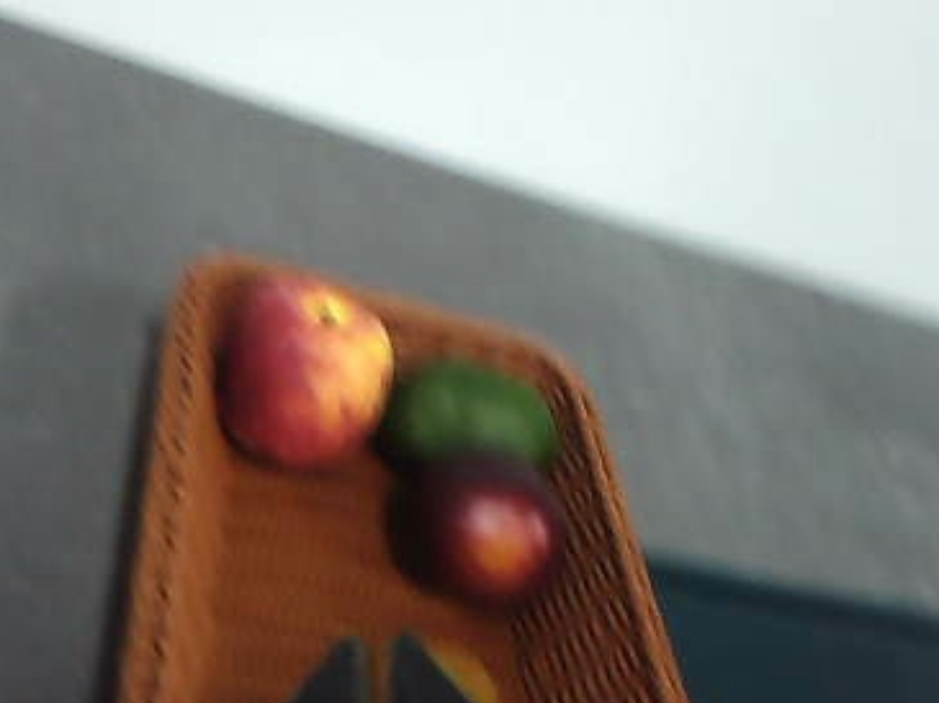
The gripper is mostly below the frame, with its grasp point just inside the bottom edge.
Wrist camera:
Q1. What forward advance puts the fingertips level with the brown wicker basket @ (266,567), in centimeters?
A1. 28.9

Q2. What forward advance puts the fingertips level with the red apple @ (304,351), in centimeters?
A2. 32.3

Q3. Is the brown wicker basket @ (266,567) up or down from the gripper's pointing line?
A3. down

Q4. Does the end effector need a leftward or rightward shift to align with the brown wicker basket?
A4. left

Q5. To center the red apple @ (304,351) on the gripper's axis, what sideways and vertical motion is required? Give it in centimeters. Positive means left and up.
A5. (3.0, -7.3)

